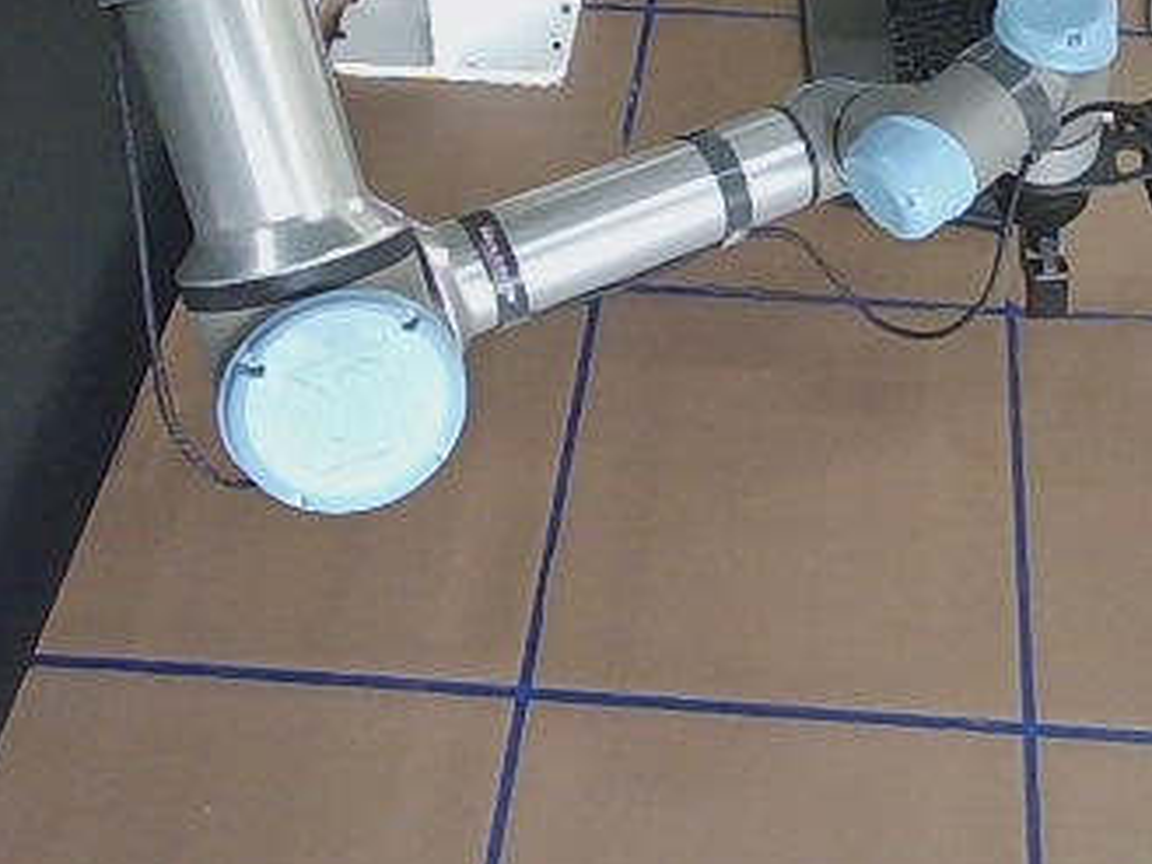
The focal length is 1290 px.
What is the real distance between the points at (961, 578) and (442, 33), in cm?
80.2
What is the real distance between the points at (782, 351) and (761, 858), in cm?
45.3
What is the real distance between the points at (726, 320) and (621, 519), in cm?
22.7
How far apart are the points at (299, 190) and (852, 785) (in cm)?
61.9
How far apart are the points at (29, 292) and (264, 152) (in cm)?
68.1
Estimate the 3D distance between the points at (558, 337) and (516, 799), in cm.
42.5
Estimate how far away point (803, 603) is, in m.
1.066
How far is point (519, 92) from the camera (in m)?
1.401
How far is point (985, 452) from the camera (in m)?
1.150
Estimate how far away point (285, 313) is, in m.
0.606
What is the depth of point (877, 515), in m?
1.114
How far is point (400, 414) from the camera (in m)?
0.638
